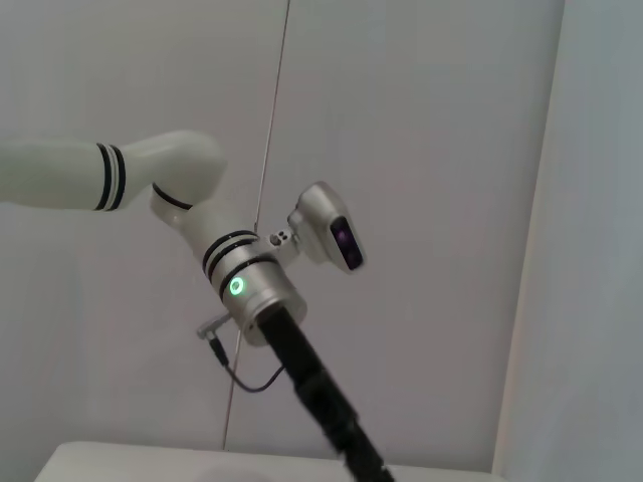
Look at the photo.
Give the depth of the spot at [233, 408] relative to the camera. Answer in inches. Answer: 30.2 in
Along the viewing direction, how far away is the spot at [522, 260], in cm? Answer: 81.3 cm
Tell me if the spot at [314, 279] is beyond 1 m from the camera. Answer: no
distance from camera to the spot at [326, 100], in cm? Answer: 73.6 cm
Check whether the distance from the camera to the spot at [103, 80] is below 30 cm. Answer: no
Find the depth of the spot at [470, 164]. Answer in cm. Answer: 77.8 cm
